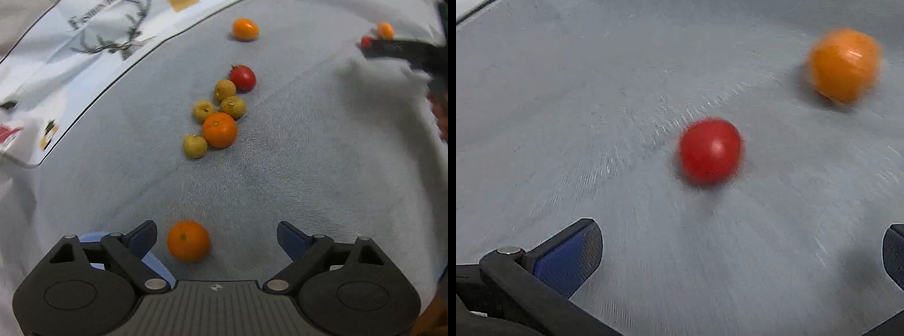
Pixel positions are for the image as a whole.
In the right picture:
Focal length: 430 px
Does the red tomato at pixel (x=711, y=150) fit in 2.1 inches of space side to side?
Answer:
Yes
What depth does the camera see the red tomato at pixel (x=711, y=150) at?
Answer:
About 6.8 inches
